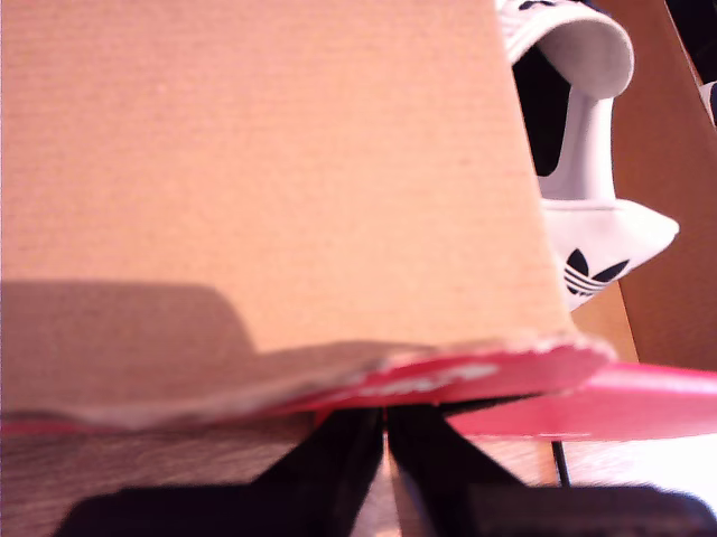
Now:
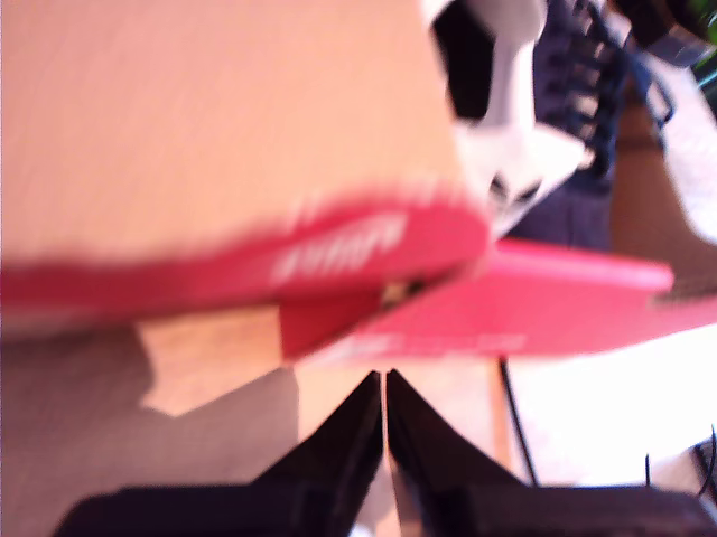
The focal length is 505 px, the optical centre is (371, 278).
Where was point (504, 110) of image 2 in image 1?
[580, 168]
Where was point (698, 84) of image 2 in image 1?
out of view
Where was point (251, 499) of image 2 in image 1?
on the gripper
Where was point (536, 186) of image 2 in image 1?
[620, 267]
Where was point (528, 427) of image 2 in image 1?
hidden
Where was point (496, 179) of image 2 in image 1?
[573, 255]
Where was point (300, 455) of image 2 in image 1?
on the gripper
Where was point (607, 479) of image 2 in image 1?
out of view
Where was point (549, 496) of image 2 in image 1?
on the gripper
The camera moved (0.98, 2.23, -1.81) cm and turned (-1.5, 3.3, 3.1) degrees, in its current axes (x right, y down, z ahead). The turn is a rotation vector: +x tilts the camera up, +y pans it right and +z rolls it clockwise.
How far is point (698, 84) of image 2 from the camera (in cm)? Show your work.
Same point in image 1: out of view, so can't triangulate
Depth by eye: about 68.8 cm
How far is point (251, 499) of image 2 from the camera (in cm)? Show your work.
Same point in image 1: it moves with the camera, so can't triangulate
Depth by eye: about 5.6 cm
